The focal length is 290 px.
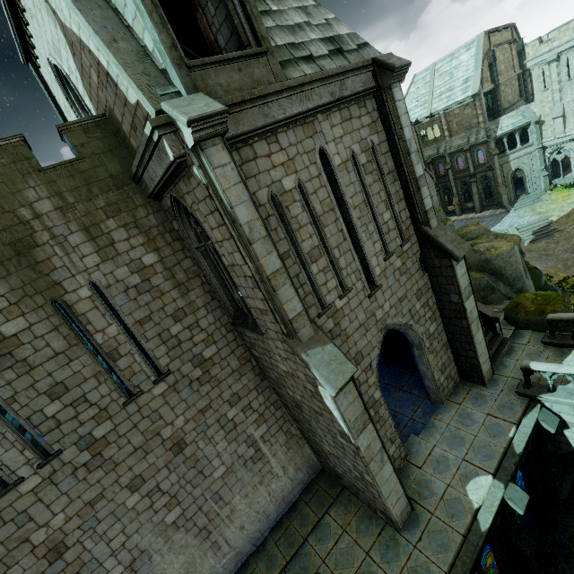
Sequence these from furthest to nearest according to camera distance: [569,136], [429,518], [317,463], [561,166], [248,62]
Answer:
[561,166], [569,136], [317,463], [429,518], [248,62]

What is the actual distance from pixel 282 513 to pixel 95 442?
7.29 meters

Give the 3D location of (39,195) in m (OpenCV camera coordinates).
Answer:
(-6.30, -2.34, 7.32)

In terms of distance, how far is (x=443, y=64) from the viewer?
38.7 meters

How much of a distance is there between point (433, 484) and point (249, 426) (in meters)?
6.53

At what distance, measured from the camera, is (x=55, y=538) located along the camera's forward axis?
758 centimetres

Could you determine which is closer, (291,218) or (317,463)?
(291,218)

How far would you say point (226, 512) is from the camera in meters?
9.85

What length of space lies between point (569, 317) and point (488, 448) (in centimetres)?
628

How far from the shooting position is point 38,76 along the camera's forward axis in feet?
36.2

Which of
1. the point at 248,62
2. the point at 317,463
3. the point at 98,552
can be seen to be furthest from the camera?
the point at 317,463

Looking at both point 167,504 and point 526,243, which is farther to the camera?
point 526,243

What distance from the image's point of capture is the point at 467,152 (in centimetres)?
3788

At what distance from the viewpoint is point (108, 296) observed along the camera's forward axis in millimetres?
8219

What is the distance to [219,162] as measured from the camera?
19.2 feet

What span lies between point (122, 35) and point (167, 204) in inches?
147

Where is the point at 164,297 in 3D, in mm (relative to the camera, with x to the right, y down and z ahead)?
(-3862, 325, 9055)

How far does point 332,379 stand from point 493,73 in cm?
4784

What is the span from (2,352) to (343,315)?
890 cm

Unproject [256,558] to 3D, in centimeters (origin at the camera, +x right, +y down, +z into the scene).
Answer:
(-108, 947, 1002)

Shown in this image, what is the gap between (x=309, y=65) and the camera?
755 centimetres

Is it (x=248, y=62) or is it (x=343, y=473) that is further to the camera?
(x=343, y=473)

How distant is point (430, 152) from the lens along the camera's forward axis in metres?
41.8
